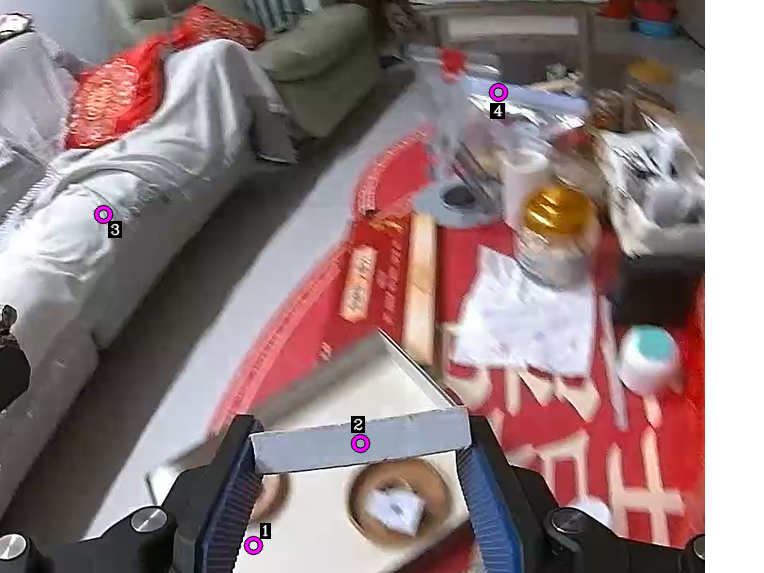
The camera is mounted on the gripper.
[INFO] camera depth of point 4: 70.1 centimetres
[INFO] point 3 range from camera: 104.4 centimetres
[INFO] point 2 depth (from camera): 10.2 centimetres
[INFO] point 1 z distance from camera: 38.7 centimetres
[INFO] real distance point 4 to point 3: 89.8 centimetres
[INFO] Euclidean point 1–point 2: 35.8 centimetres
